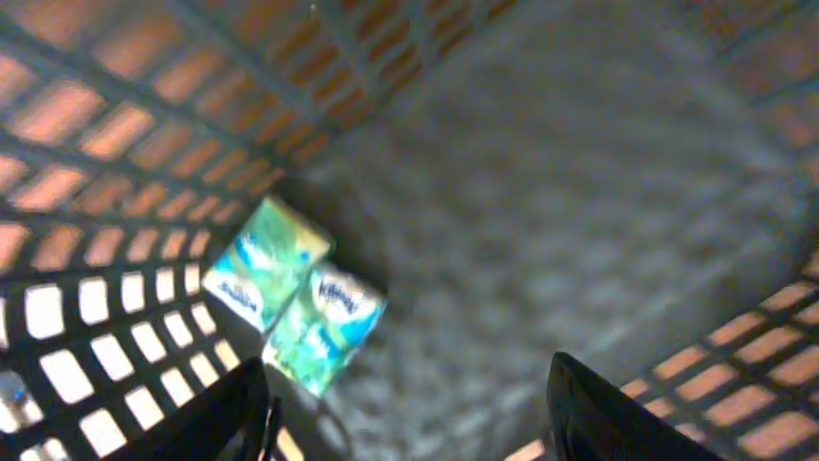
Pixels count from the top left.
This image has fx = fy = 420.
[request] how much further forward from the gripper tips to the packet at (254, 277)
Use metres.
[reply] 0.151 m
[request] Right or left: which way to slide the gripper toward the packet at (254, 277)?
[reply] left
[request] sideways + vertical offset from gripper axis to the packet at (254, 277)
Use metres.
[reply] left 0.099 m, down 0.069 m
